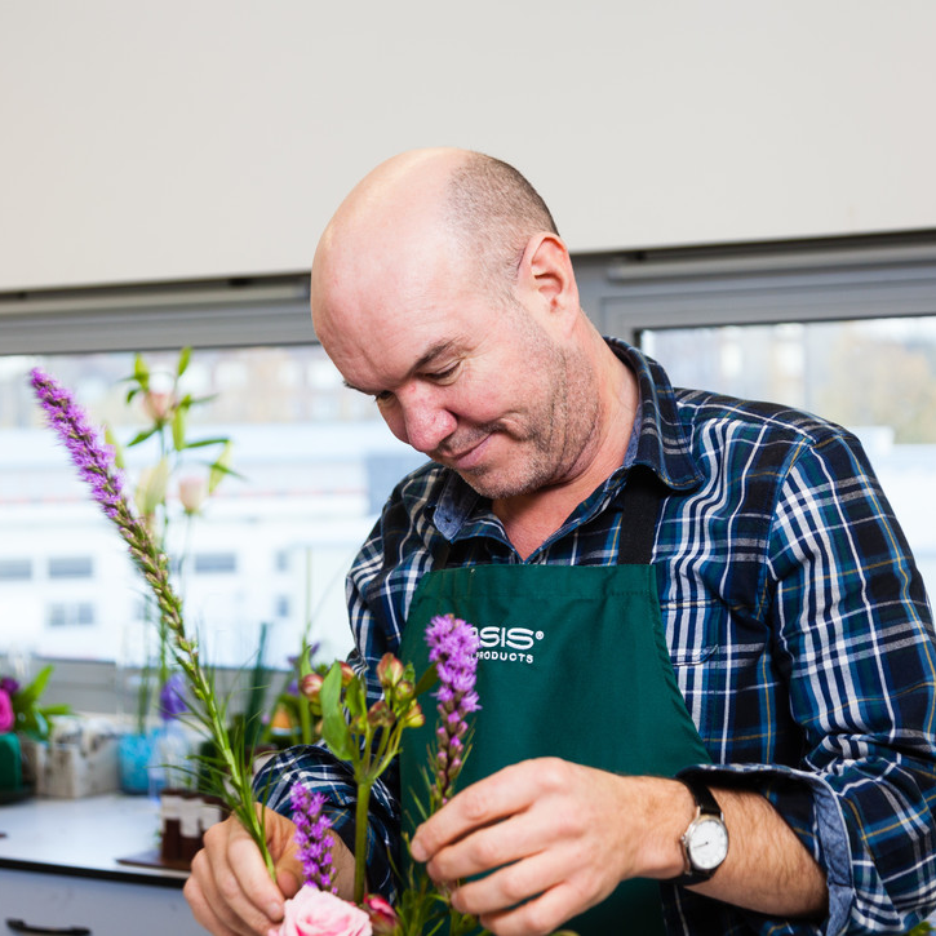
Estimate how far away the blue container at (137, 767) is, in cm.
292.4
